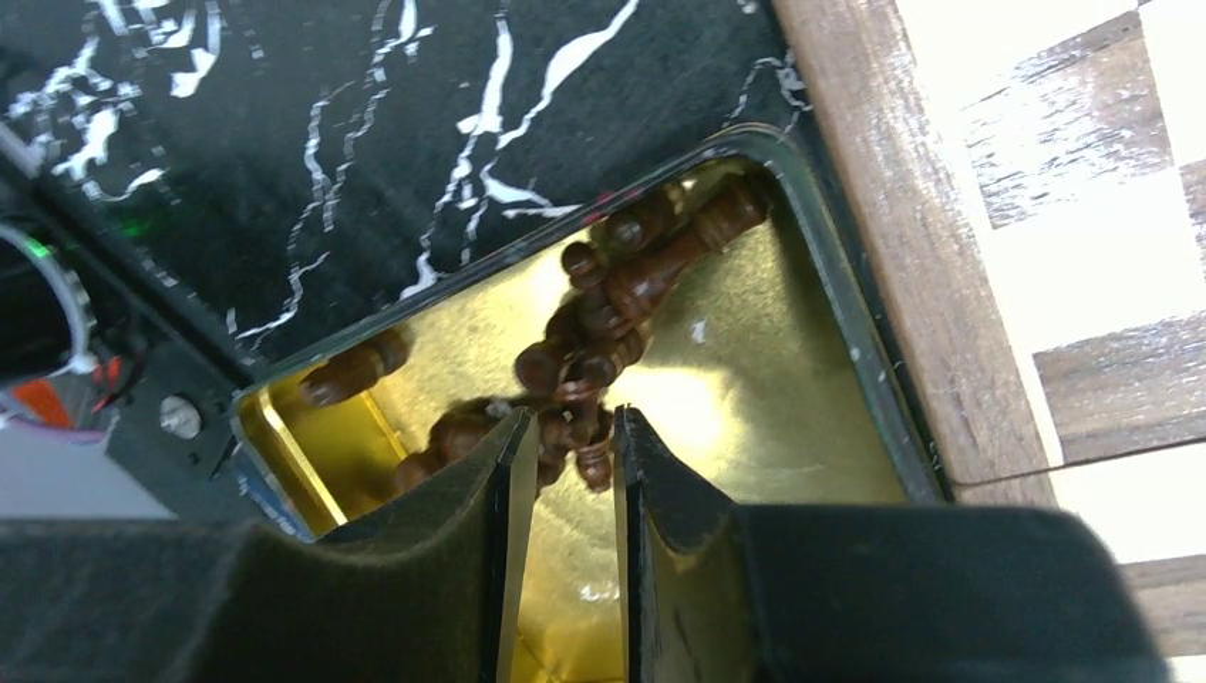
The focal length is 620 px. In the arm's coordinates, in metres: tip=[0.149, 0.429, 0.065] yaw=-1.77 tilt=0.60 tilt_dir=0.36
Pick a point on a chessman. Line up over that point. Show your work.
Chessman: at (626, 266)
Going straight down, the gripper lands at: (594, 393)
Error right in the image ≈ 0.005 m
Error up in the image ≈ 0.032 m
Image right, in the arm's axes = (cos(yaw), sin(yaw)) = (cos(-1.77), sin(-1.77)) = (-0.198, -0.980)
Image up, in the arm's axes = (-sin(yaw), cos(yaw)) = (0.980, -0.198)
Move = error right * image right + error up * image up = 0.005 * (-0.198, -0.980) + 0.032 * (0.980, -0.198) = (0.030, -0.011) m
New position = tip + move = (0.149, 0.429) + (0.030, -0.011) = (0.179, 0.418) m
Distance to move = sqrt(0.030^2 + (-0.011)^2) = 0.032 m
Lined up to begin with (within 0.02 m)? 0.032 >= 0.02, so no
